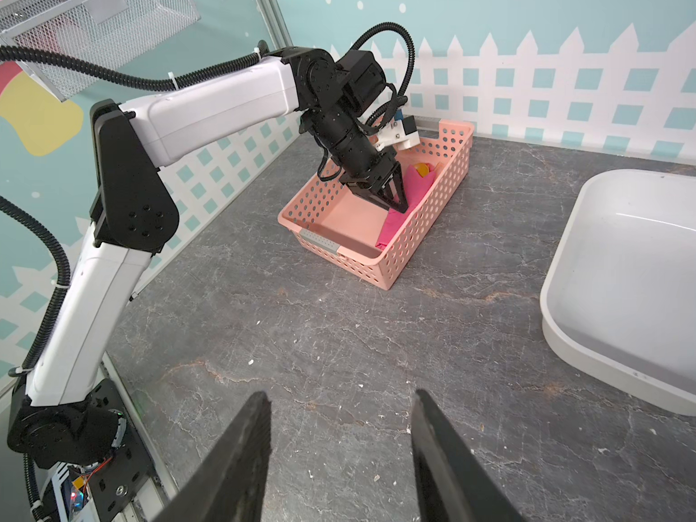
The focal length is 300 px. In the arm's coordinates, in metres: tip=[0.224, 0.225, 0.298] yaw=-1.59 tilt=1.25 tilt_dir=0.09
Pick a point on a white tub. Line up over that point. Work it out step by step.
White tub: at (665, 285)
Going straight down, the gripper lands at: (426, 506)
Gap right in the picture ≈ 0.301 m
Gap up in the picture ≈ 0.171 m
Picture right, in the arm's axes = (cos(yaw), sin(yaw)) = (cos(-1.59), sin(-1.59)) = (-0.019, -1.000)
Picture up, in the arm's axes = (-sin(yaw), cos(yaw)) = (1.000, -0.019)
Move = gap right × picture right + gap up × picture up = 0.301 × (-0.019, -1.000) + 0.171 × (1.000, -0.019) = (0.165, -0.304) m
New position = tip + move = (0.224, 0.225) + (0.165, -0.304) = (0.389, -0.079) m
Distance to move = √(0.165² + (-0.304)²) = 0.346 m
Lined up already (within 0.02 m)? 0.346 ≥ 0.02, so no
